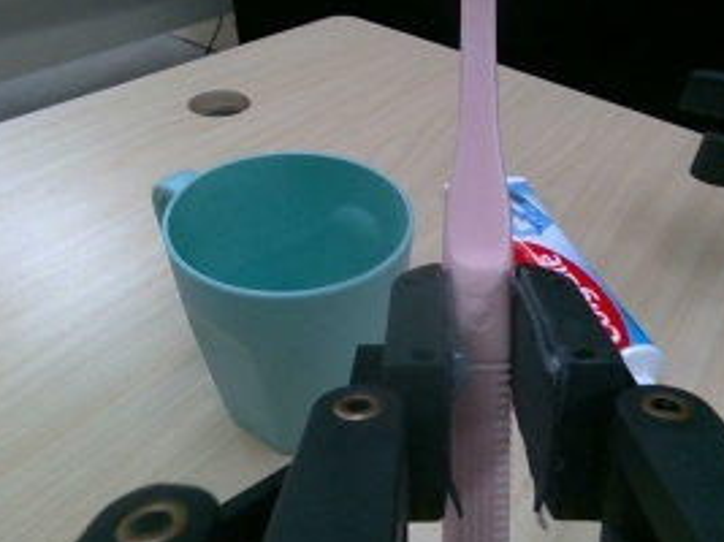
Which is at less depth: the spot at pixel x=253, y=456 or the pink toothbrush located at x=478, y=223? The pink toothbrush located at x=478, y=223
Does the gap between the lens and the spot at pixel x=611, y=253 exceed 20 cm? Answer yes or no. Yes
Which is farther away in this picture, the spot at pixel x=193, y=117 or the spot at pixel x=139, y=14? The spot at pixel x=139, y=14
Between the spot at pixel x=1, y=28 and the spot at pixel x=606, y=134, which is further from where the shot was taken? The spot at pixel x=1, y=28
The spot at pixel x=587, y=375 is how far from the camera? 7.0 cm
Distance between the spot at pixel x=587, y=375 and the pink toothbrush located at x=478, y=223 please 2.8 cm
